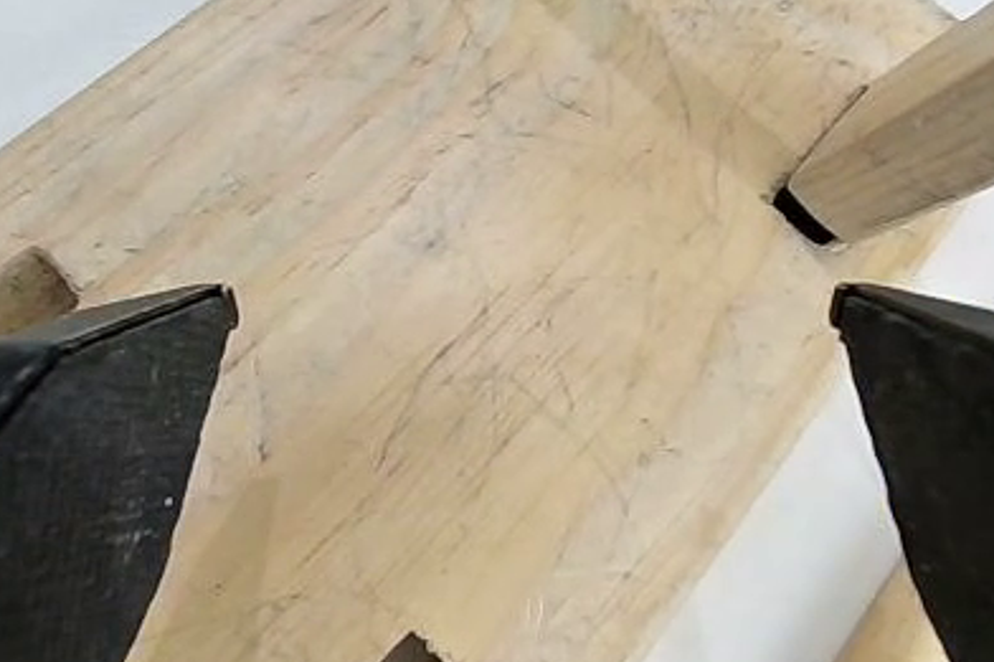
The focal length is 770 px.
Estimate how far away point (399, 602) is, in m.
0.115
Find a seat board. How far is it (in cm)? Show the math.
Location: (503, 394)
Endpoints: (86, 89), (706, 568)
Size in the image = sqrt((706 - 86)**2 + (568 - 89)**2) = 783 px
Real size ~ 13.4 cm
Distance = focal length * real size / size in the image = 770 * 13.4 / 783 = 13.2 cm
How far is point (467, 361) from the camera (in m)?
0.129
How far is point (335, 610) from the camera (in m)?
0.114
